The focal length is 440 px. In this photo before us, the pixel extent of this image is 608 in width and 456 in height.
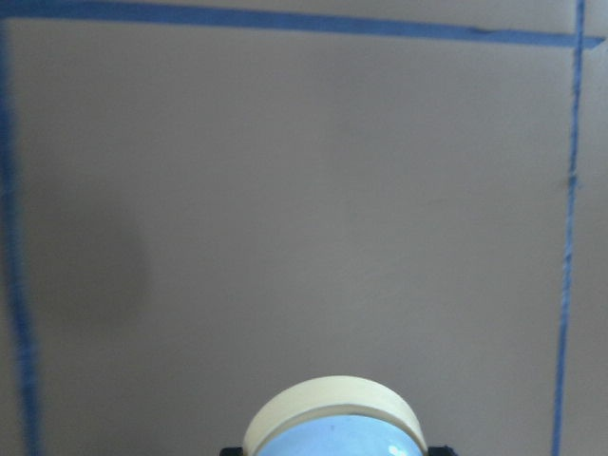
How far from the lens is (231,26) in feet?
0.819

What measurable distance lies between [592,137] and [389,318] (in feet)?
0.789

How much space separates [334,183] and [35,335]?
0.190 m

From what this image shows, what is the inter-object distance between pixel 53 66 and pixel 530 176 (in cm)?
33.4

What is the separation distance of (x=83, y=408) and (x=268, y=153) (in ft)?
0.584

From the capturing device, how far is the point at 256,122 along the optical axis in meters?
0.261

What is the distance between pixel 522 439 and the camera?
38.7 cm

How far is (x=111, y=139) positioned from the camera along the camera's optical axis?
23.3 cm

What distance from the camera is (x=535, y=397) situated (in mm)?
387

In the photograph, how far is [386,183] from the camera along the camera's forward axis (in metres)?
0.300

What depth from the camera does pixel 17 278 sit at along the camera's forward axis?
8.83 inches

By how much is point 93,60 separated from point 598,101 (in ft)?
1.269

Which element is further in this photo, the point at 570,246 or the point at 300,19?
the point at 570,246

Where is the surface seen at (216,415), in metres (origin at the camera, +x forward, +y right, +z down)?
(0.275, -0.055, 0.115)

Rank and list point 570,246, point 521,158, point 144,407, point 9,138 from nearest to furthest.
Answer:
point 9,138 < point 144,407 < point 521,158 < point 570,246

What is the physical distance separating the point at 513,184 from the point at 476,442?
213 mm

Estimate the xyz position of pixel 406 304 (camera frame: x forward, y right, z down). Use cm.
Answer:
(32.0, 7.4, 5.4)

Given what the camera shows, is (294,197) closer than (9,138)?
No

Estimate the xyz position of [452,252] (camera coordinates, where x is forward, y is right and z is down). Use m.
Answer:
(0.330, 0.111, 0.016)

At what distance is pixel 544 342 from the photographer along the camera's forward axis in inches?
15.07

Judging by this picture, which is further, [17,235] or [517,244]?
[517,244]

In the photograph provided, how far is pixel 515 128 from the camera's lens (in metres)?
0.339

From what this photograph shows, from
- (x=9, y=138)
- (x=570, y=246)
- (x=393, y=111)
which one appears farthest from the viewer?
(x=570, y=246)
